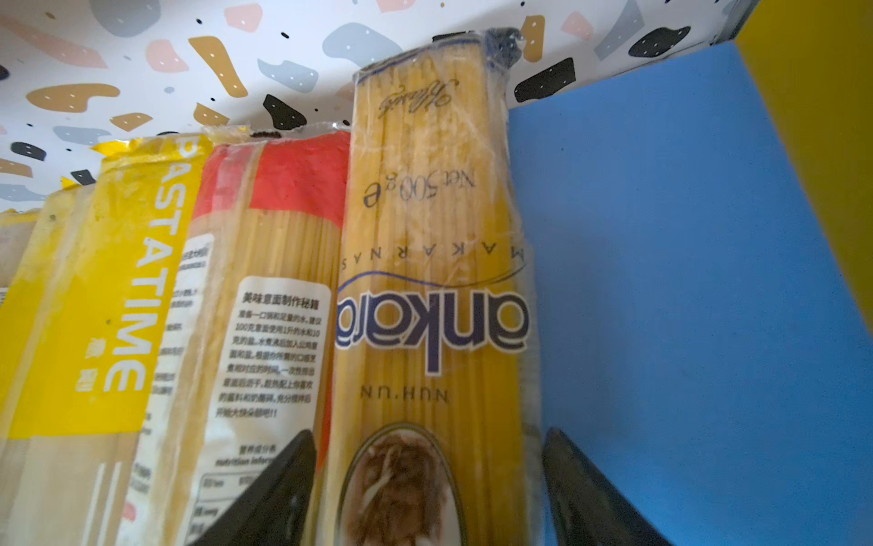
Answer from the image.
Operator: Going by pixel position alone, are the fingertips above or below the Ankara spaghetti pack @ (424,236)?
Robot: Below.
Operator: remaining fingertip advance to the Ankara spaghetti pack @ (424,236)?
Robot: 0.036 metres.
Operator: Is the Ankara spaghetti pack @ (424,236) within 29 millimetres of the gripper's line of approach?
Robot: No.
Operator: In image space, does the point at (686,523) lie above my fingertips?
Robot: No.
